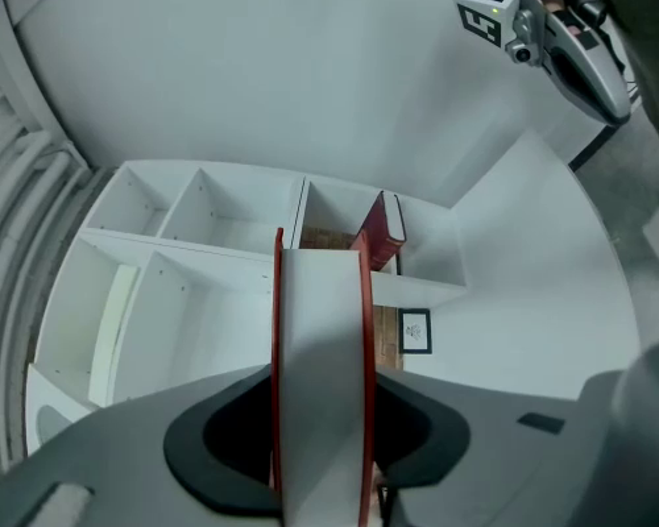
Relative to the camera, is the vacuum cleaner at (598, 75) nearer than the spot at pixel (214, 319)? The camera can't see the vacuum cleaner from here.
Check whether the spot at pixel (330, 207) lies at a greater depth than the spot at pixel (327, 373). Yes
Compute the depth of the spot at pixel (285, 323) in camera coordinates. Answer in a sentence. Its depth is about 88 millimeters.
